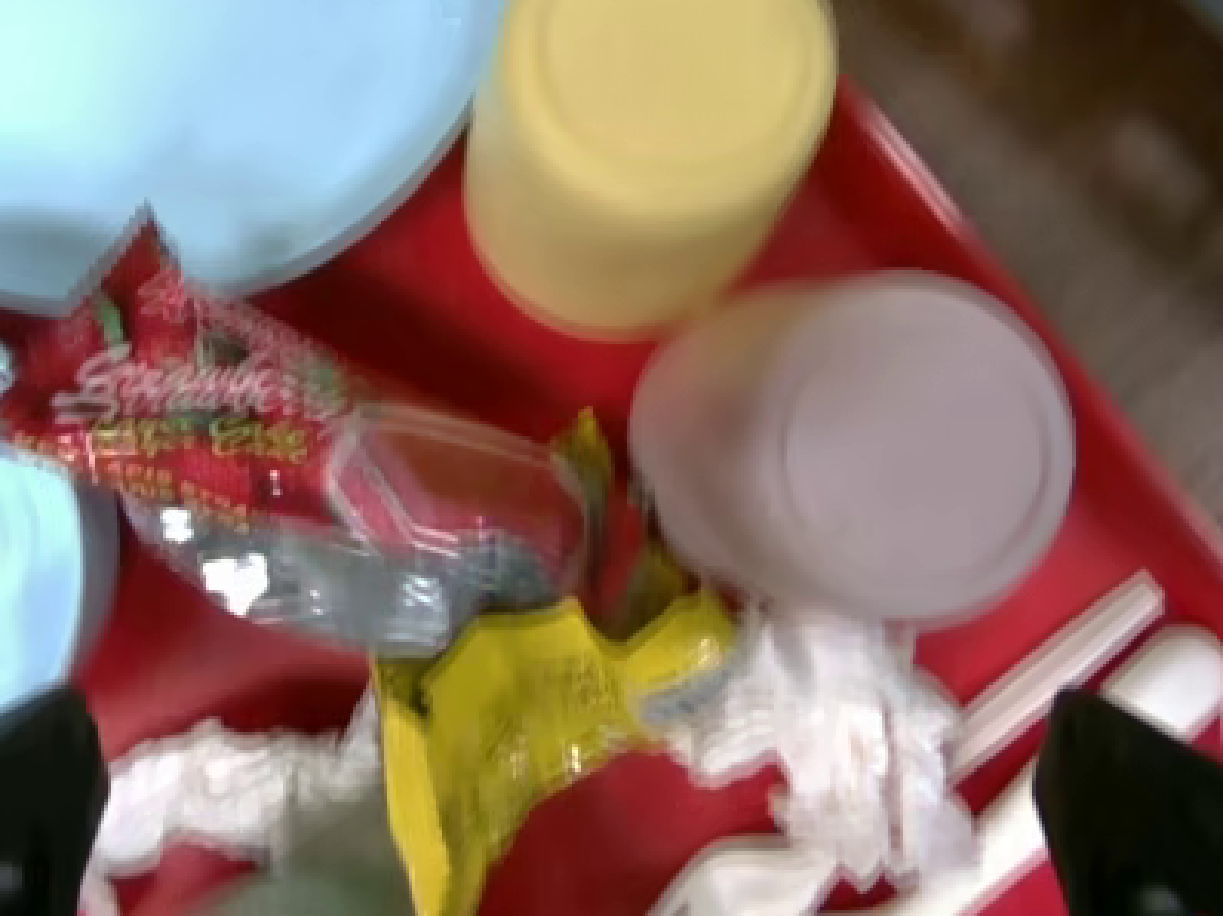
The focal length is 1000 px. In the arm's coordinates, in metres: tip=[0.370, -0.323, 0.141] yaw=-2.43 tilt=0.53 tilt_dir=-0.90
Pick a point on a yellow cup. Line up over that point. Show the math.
Yellow cup: at (662, 75)
Spot straight below the gripper: (560, 595)
Error right in the image ≈ 0.014 m
Error up in the image ≈ 0.087 m
Image right, in the arm's axes = (cos(yaw), sin(yaw)) = (cos(-2.43), sin(-2.43)) = (-0.757, -0.653)
Image up, in the arm's axes = (-sin(yaw), cos(yaw)) = (0.653, -0.757)
Move = error right * image right + error up * image up = 0.014 * (-0.757, -0.653) + 0.087 * (0.653, -0.757) = (0.046, -0.075) m
Target = tip + move = (0.370, -0.323) + (0.046, -0.075) = (0.416, -0.398) m
Distance to move = sqrt(0.046^2 + (-0.075)^2) = 0.088 m
Already lined up (within 0.02 m)? 0.088 >= 0.02, so no
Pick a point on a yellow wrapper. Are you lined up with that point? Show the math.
Yellow wrapper: at (511, 714)
Spot straight below the gripper: (560, 595)
Error right in the image ≈ -0.010 m
Error up in the image ≈ -0.024 m
Image right, in the arm's axes = (cos(yaw), sin(yaw)) = (cos(-2.43), sin(-2.43)) = (-0.757, -0.653)
Image up, in the arm's axes = (-sin(yaw), cos(yaw)) = (0.653, -0.757)
Move = error right * image right + error up * image up = -0.010 * (-0.757, -0.653) + (-0.024) * (0.653, -0.757) = (-0.008, 0.025) m
Target = tip + move = (0.370, -0.323) + (-0.008, 0.025) = (0.362, -0.298) m
Distance to move = sqrt((-0.008)^2 + 0.025^2) = 0.026 m
Lined up (within 0.02 m)? 0.026 >= 0.02, so no
